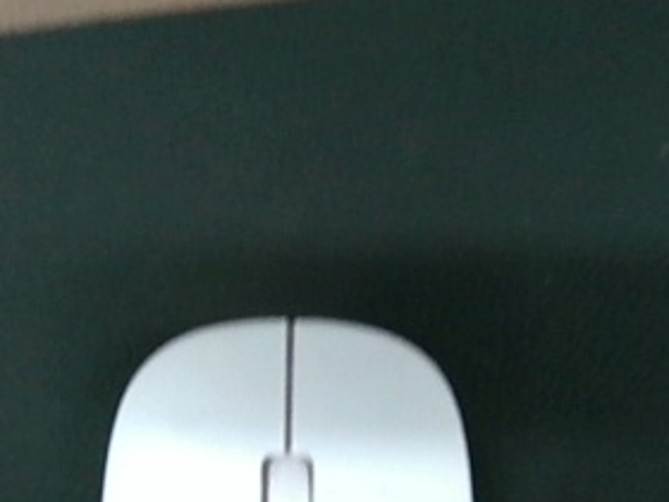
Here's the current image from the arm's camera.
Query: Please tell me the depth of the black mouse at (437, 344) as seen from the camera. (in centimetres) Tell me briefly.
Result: I don't see any black mouse in this image.
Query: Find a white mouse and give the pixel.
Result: (287, 464)
